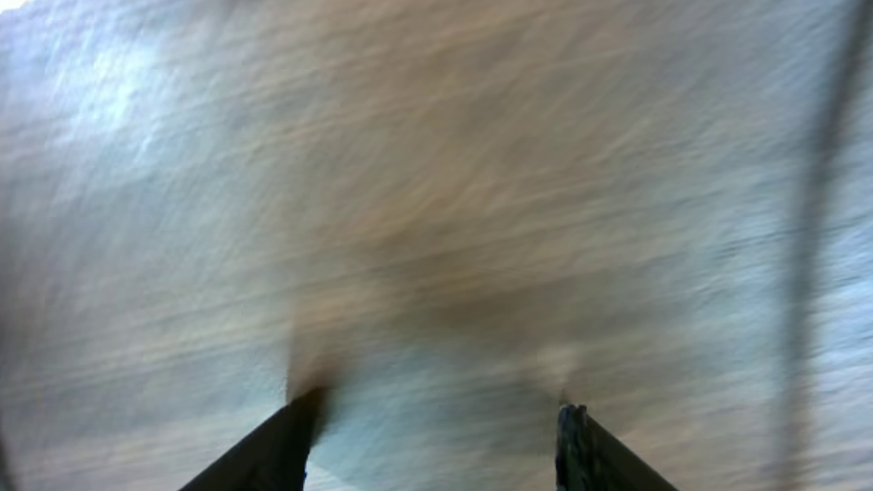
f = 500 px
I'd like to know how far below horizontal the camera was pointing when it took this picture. around 68°
